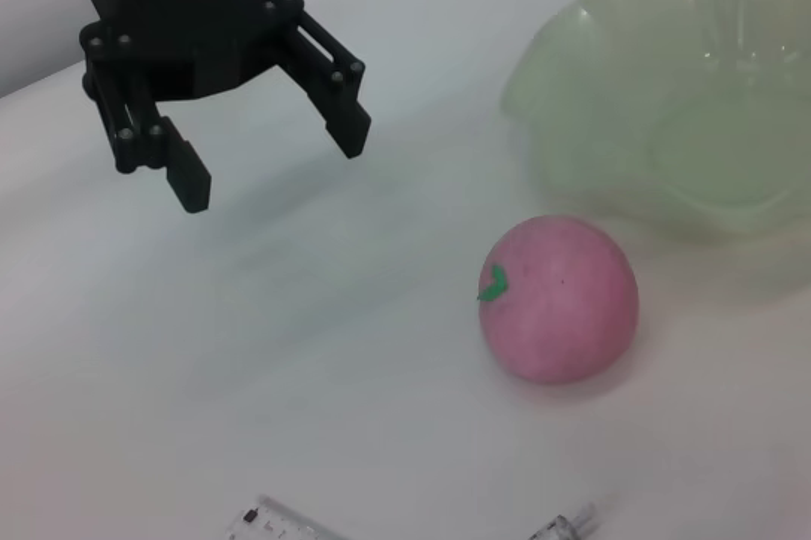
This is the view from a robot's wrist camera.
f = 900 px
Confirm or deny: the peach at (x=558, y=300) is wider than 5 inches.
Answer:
No
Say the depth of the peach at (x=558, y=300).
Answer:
0.339 metres
